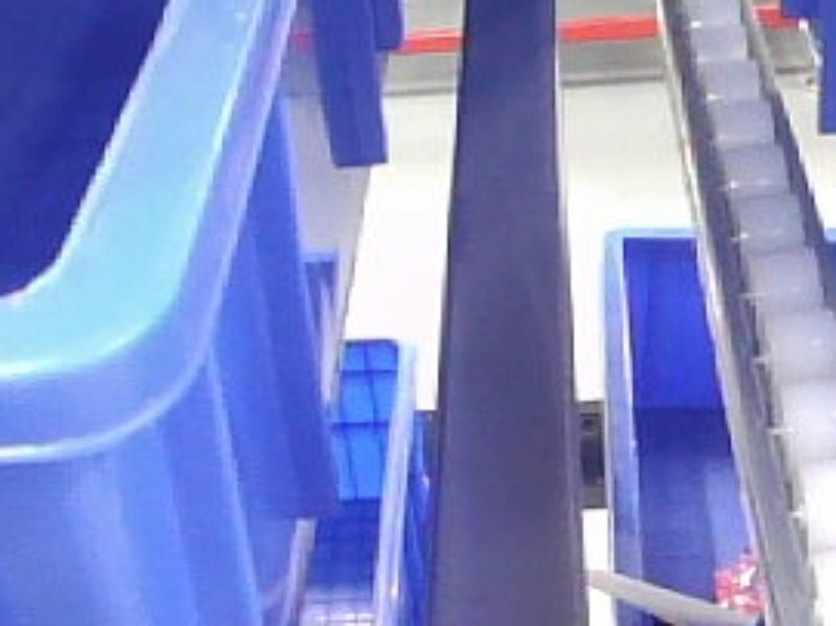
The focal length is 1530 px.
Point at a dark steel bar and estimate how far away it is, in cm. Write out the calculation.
Position in the image: (510, 328)
Edge pixels: (442, 326), (572, 326)
Size in pixels = 572 − 442 = 130 px
True size ≈ 3.8 cm
Distance = focal length × true size / size in pixels = 1530 × 3.8 / 130 = 44.7 cm
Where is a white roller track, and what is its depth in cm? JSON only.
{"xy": [831, 538], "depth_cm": 40.4}
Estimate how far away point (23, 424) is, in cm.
19.3
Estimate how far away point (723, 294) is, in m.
0.512
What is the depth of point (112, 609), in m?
0.228
